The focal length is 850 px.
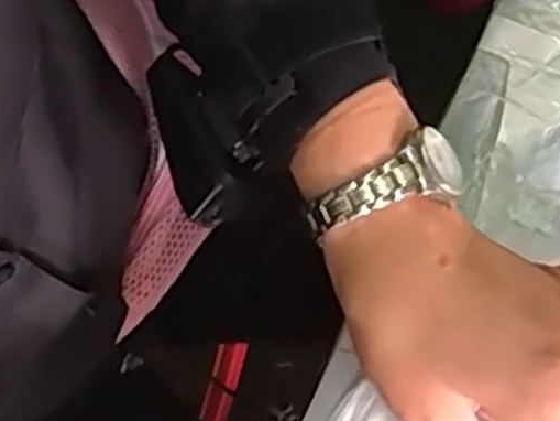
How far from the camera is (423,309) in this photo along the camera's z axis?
279 millimetres

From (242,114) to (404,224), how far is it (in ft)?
0.234

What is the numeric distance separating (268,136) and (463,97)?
123 mm

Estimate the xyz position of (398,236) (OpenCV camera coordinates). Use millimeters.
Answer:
(40, 9, 285)

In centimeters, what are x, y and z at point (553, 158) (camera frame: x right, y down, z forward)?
(12.3, -2.3, 37.5)

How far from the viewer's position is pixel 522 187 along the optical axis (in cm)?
37.2

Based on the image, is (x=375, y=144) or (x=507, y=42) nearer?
(x=375, y=144)

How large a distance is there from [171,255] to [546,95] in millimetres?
197

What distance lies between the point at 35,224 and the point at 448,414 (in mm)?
164

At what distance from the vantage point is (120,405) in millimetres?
529

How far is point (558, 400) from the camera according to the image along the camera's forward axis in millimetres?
274

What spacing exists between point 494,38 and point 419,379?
0.592ft

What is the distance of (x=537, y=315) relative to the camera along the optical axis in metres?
0.286

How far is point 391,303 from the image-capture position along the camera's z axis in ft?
0.920

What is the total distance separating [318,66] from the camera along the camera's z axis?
29.7 centimetres

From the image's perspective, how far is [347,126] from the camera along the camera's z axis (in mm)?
289

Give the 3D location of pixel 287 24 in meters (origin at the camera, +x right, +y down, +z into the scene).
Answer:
(0.003, -0.066, 0.302)

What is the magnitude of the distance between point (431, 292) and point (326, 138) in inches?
2.47

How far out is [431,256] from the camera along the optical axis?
0.283 m
